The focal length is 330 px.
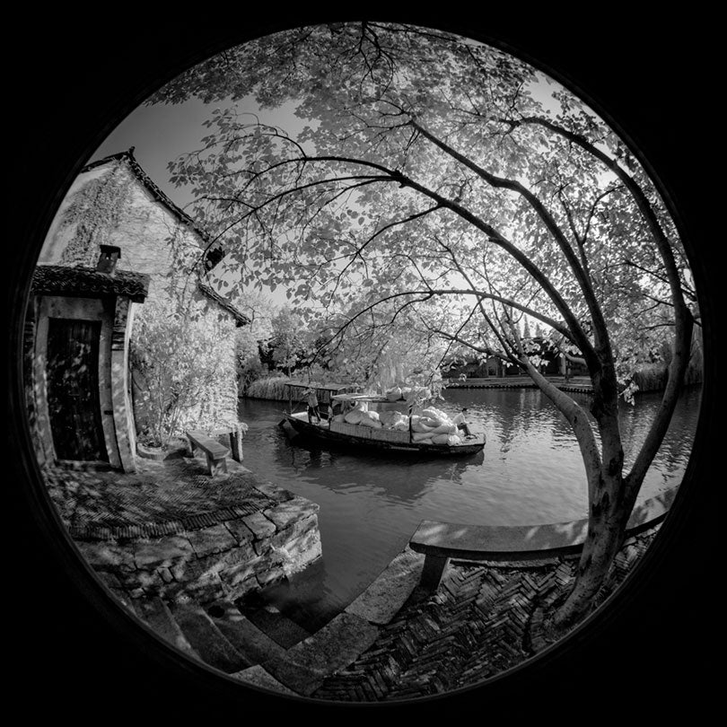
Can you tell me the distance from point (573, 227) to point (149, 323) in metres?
11.0

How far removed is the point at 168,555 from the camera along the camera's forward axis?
4.73 m

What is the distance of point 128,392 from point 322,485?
734 cm

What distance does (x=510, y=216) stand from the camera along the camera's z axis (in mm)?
4664

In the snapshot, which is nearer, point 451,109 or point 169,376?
point 451,109

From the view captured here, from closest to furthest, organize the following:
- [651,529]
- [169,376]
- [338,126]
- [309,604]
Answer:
[338,126] → [651,529] → [309,604] → [169,376]

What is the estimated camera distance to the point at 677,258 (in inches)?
171

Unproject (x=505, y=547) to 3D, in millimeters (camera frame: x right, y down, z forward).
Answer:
(1548, 2007, 3631)

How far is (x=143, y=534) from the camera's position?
5.02 meters

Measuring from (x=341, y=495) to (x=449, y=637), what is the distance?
899 cm

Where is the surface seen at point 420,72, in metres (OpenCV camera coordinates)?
(0.53, -2.71, 3.10)

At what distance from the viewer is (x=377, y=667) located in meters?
3.10

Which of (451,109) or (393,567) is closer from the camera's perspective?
(451,109)

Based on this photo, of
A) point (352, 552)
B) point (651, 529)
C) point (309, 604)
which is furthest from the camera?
point (352, 552)

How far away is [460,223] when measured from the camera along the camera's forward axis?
475cm

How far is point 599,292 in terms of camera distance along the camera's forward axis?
495 cm

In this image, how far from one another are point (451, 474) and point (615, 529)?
1134 cm

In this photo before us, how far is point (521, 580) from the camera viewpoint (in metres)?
4.10

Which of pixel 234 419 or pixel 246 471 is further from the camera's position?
pixel 234 419

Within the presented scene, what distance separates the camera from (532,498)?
467 inches

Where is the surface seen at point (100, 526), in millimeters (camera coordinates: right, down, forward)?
(-4081, 2532, 5188)

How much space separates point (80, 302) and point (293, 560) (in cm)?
712

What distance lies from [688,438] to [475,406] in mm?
11681
